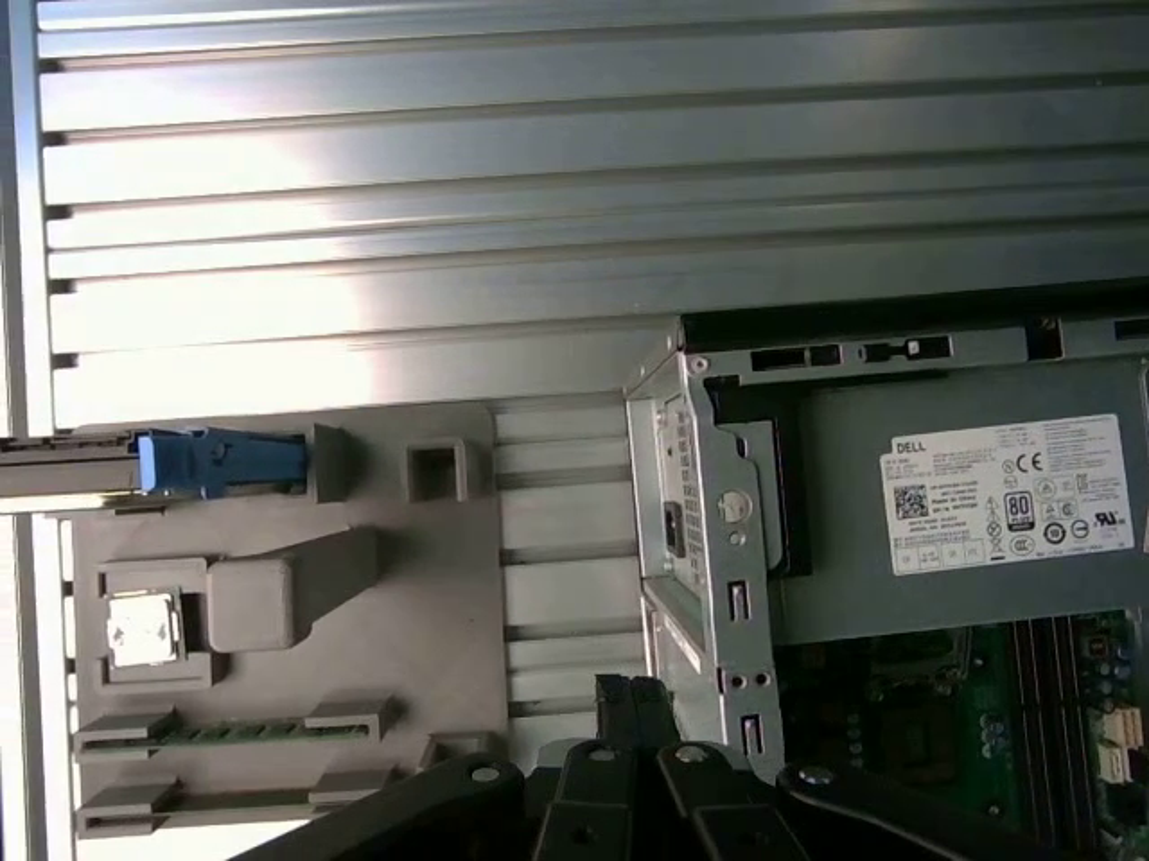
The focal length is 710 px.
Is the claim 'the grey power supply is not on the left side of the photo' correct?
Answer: Yes.
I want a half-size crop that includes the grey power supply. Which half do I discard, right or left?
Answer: Left.
